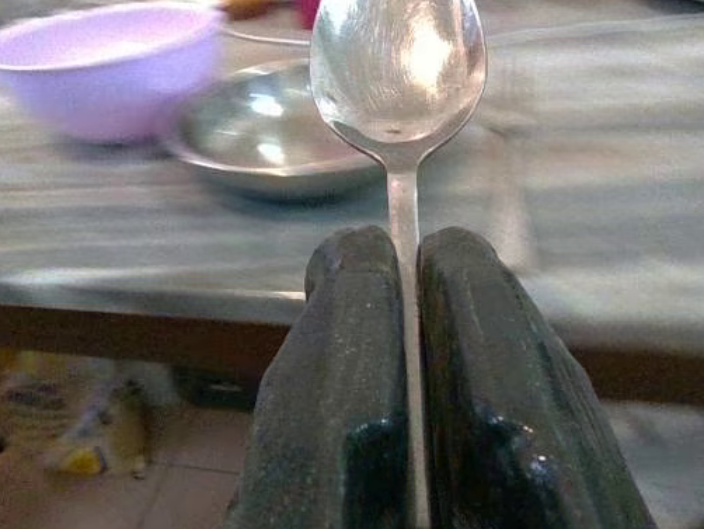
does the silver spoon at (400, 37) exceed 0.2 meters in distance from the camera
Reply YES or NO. NO
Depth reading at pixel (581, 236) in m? 0.248
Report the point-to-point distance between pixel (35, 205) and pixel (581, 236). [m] 0.291
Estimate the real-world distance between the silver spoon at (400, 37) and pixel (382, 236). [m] 0.049
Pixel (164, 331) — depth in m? 0.254
